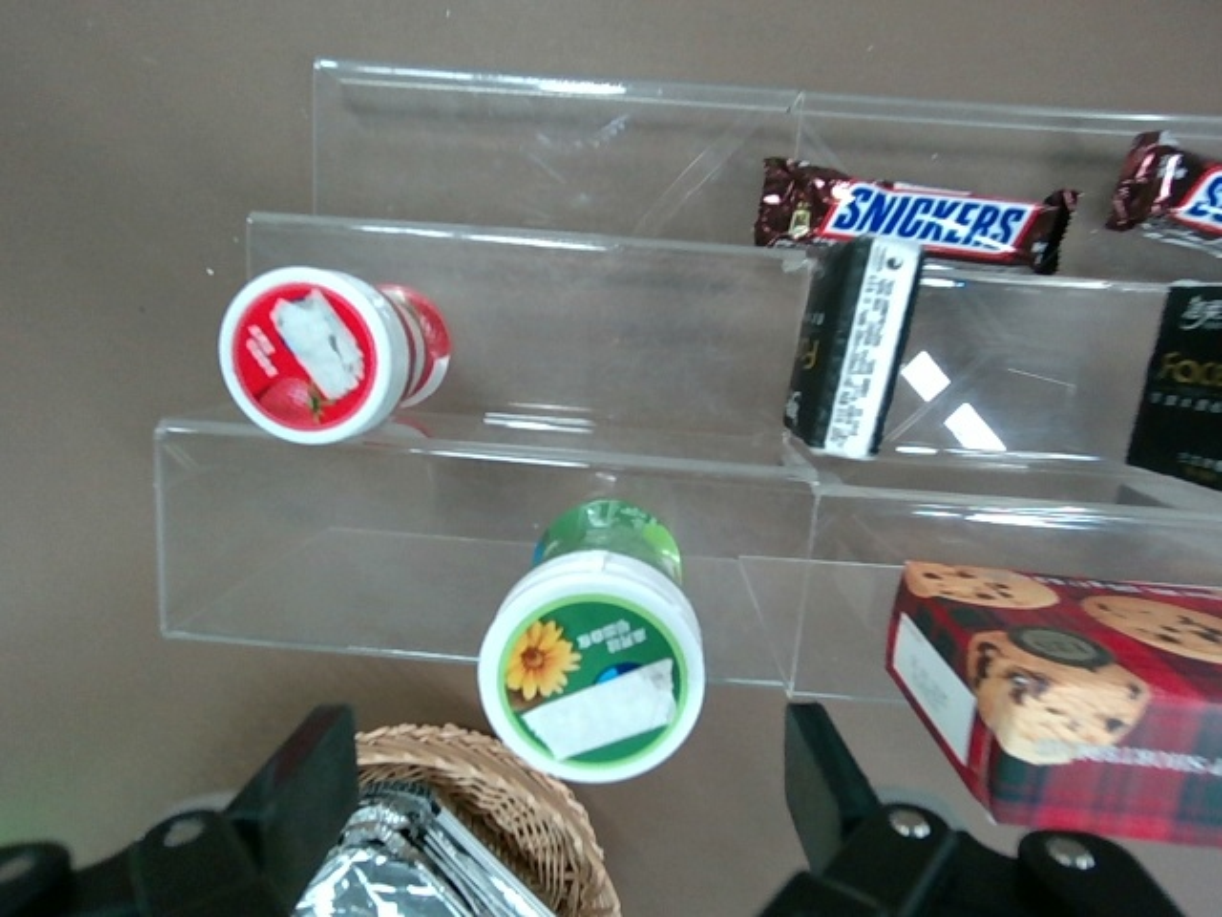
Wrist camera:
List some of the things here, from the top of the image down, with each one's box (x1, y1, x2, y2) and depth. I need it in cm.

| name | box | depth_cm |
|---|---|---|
| Snickers bar | [1106, 132, 1222, 239] | 33.0 |
| Snickers bar | [756, 159, 1079, 273] | 34.0 |
| black box | [785, 237, 924, 458] | 24.8 |
| black box | [1128, 281, 1222, 489] | 27.7 |
| red cookie box | [886, 562, 1222, 846] | 17.3 |
| wicker basket | [357, 726, 621, 917] | 42.9 |
| silver foil packet | [294, 783, 556, 917] | 33.9 |

